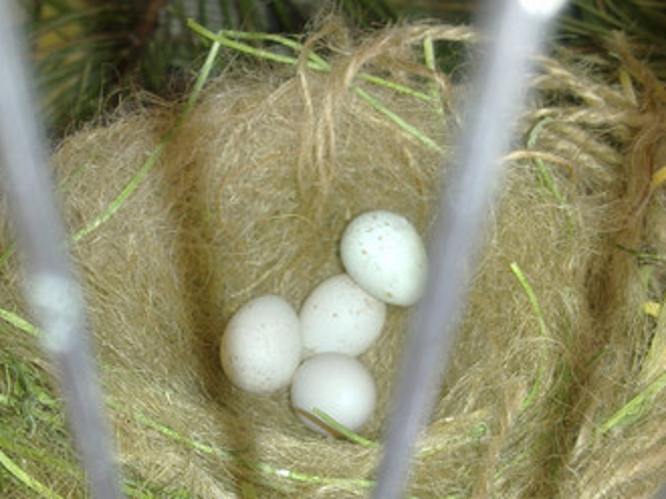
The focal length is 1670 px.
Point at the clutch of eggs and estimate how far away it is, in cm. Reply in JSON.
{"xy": [329, 326], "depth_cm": 30.0}
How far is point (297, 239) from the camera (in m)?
0.310
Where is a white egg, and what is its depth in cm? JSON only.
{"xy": [261, 346], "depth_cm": 28.8}
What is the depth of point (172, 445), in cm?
25.3
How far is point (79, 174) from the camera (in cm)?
28.0
